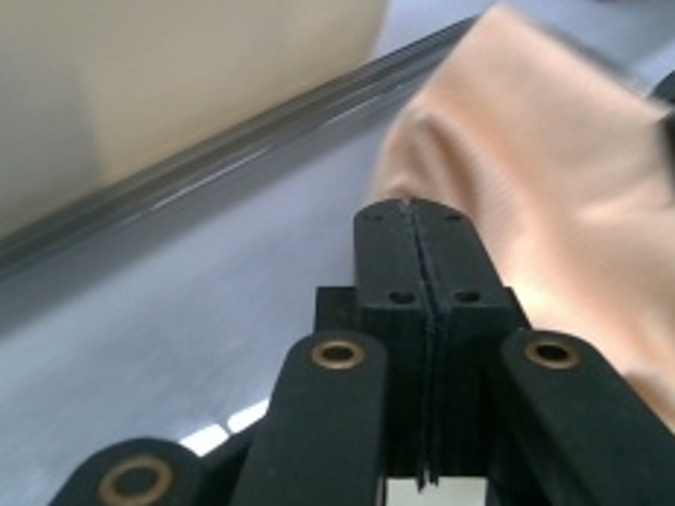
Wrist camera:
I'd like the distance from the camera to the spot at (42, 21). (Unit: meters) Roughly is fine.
approx. 0.12 meters
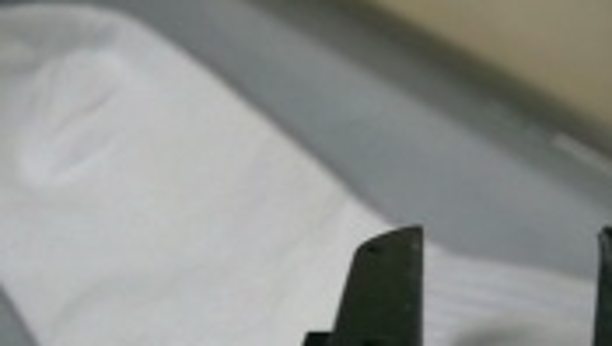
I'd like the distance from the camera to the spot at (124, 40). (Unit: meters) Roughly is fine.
approx. 0.26 meters
